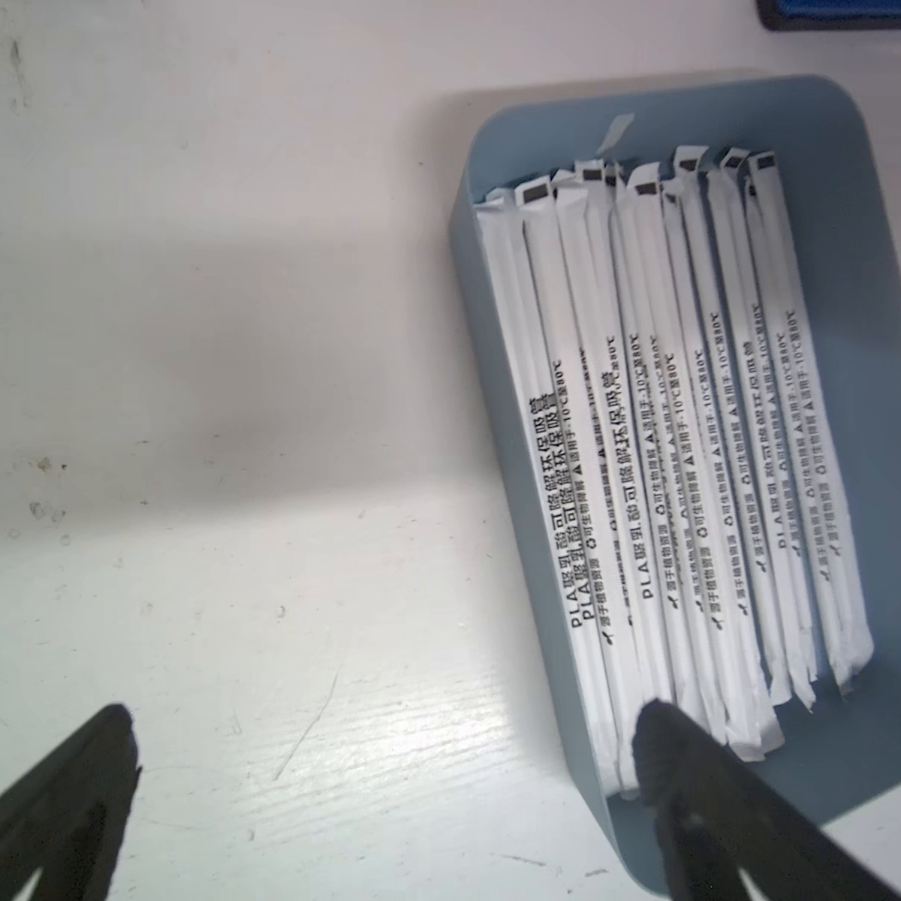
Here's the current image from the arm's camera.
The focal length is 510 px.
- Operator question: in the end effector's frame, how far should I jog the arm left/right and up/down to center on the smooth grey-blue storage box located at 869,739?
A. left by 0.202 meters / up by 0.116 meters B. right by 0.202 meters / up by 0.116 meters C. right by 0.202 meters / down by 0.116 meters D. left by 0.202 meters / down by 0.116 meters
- C
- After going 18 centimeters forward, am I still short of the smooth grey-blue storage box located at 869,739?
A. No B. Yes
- A
